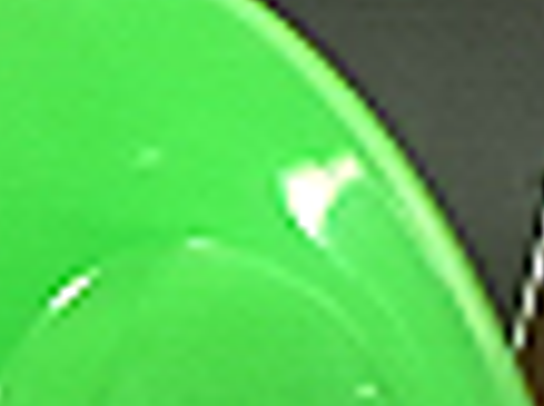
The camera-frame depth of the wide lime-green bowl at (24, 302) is 19.3 cm.
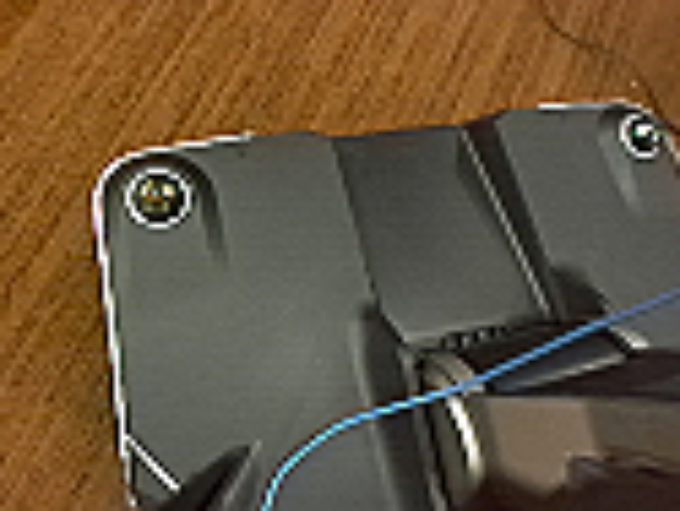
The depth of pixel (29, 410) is 62.2 cm.
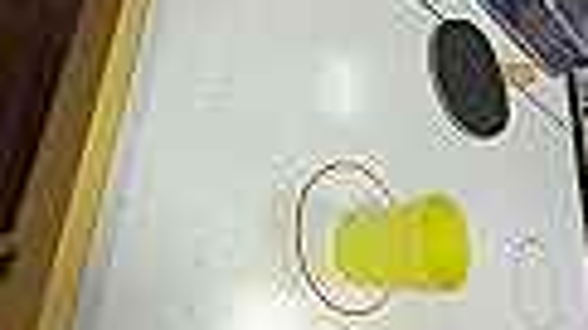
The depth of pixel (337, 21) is 41.6 cm.
